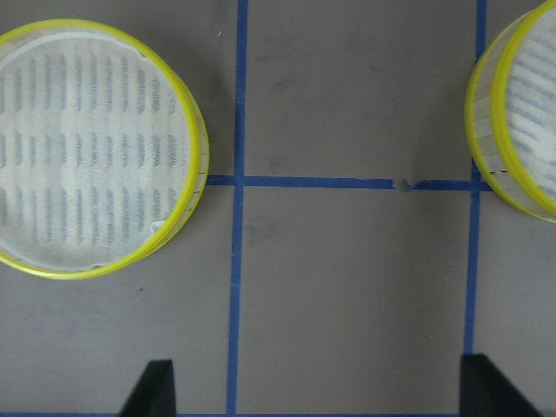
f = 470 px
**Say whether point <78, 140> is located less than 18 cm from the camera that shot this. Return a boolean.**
False

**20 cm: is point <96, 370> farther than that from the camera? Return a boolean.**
True

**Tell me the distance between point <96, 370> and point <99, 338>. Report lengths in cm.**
~3.3 cm

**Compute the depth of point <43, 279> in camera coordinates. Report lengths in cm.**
~46.1 cm

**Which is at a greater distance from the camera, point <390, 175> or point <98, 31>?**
Point <390, 175>

